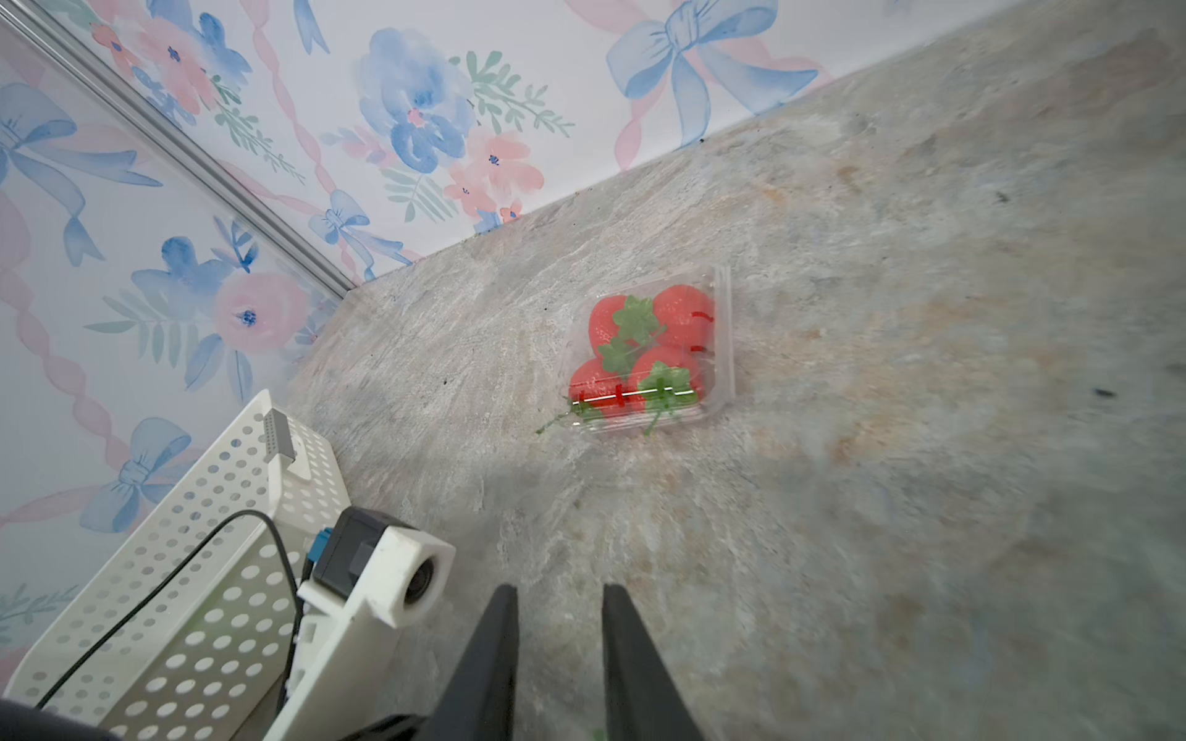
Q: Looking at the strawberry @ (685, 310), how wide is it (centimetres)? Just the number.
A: 3.0
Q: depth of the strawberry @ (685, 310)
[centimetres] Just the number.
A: 22.4
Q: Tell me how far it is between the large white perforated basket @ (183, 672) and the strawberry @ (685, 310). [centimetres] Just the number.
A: 35.8
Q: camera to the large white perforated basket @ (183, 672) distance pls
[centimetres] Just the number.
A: 25.0
